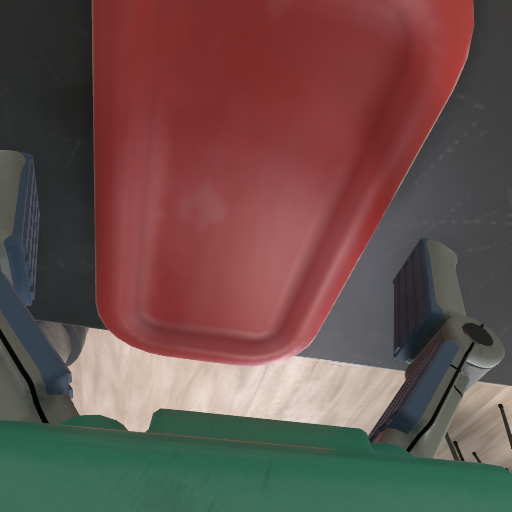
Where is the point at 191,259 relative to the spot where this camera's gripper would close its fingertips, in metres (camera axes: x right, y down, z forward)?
(-0.019, 0.012, 0.015)

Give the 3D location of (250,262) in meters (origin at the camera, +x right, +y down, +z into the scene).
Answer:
(-0.002, 0.003, 0.143)

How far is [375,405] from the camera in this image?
1.803 m

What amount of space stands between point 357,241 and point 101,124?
0.301 feet

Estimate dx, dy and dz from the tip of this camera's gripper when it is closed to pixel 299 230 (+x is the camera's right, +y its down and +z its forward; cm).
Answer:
(2.2, 0.1, 0.8)

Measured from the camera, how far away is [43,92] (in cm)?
12.4

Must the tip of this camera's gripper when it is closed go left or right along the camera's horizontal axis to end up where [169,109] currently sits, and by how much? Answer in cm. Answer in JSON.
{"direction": "left", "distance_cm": 1.9}

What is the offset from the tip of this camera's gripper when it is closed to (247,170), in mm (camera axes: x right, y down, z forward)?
(3, -18, -7)

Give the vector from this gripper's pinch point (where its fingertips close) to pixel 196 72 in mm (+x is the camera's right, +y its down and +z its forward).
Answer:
(-10, -40, -26)

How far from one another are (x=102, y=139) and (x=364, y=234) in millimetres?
91

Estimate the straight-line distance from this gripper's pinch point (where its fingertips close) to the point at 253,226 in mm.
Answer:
8

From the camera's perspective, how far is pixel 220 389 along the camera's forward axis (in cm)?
167.6

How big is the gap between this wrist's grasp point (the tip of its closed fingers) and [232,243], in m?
0.012

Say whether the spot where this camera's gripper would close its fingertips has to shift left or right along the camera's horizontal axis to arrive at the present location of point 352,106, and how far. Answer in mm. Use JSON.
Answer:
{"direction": "right", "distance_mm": 34}

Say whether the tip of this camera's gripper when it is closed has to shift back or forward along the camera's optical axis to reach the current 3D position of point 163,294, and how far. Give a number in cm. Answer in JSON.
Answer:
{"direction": "forward", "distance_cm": 2.6}

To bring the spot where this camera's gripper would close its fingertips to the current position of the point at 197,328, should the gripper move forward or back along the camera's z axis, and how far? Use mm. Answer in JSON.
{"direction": "forward", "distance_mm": 40}

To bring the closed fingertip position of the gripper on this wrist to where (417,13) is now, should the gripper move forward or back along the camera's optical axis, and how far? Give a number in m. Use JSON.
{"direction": "back", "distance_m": 0.036}

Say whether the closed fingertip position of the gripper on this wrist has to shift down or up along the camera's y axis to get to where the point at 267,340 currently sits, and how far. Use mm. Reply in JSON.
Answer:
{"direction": "down", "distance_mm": 50}

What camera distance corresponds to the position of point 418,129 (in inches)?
4.26

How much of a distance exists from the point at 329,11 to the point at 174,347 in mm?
140
